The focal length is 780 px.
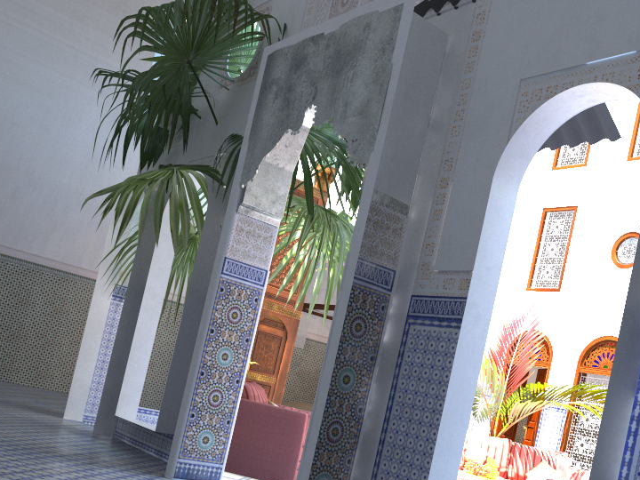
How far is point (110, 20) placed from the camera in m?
9.20

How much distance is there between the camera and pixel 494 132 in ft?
10.6

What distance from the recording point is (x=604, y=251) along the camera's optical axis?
814cm

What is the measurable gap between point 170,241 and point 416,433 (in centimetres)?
281

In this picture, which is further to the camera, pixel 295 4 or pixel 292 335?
pixel 292 335

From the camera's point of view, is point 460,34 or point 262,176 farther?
point 262,176

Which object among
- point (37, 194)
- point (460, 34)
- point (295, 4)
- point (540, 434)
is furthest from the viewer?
point (37, 194)

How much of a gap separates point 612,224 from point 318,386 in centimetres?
591

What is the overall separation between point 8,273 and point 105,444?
4.15 m

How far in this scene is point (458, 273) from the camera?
3.15m

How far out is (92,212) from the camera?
8.95m

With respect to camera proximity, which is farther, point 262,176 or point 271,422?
point 271,422

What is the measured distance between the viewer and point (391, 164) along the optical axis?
346 cm

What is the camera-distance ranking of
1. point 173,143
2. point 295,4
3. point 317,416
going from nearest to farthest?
point 317,416 → point 295,4 → point 173,143

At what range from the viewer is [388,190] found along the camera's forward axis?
3444mm

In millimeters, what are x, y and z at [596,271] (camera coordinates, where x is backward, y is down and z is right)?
(-8154, 332, 2886)

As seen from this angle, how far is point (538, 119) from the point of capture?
2.92 metres

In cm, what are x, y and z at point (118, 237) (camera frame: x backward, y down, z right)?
(-475, -1, -121)

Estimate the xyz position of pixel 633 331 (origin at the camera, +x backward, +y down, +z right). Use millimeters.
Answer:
(-2358, 277, 959)

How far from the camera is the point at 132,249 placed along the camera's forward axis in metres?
6.08

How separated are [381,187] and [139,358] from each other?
2.53 metres

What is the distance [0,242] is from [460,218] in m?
6.47

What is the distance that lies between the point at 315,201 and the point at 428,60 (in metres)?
3.72
